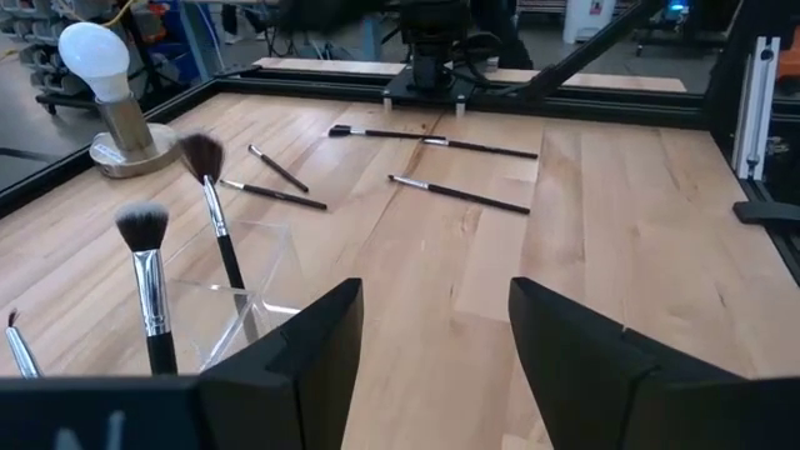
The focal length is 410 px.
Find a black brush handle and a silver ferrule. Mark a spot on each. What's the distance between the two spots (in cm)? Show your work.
Black brush handle: at (159, 343), depth ≈ 21.5 cm
Silver ferrule: at (148, 266), depth ≈ 21.5 cm
Offset across the image ≈ 4.1 cm
Depth offset = 21.5 - 21.5 = 0.0 cm
Distance = sqrt(offset across the image^2 + depth offset^2) = sqrt(4.1^2 + 0.0^2) = 4.1 cm
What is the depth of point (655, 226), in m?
0.359
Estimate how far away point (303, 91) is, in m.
0.635
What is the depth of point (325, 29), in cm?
21.8
